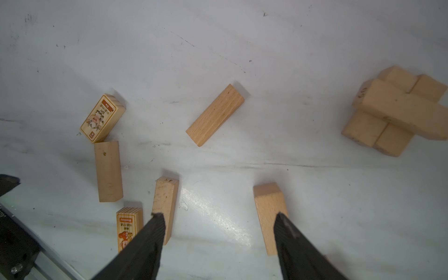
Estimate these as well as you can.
[request] How far does the tower at 397,111 sit to either side of the jaws, in millimetres? Roughly is fine. Answer in JSON. Use signs: + is right.
[reply] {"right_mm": 163}
[request] Looking at the wrist camera feed, what's the up/down separation between the tower at 397,111 and the gripper's pointing line, in millimetres? Roughly is fine. Answer in JSON. Positive means down.
[reply] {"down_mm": -40}
[request] Determine if the end effector, advanced 140 mm along its pointing direction, would still be short of the tower at 397,111. Answer in JSON.
[reply] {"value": false}
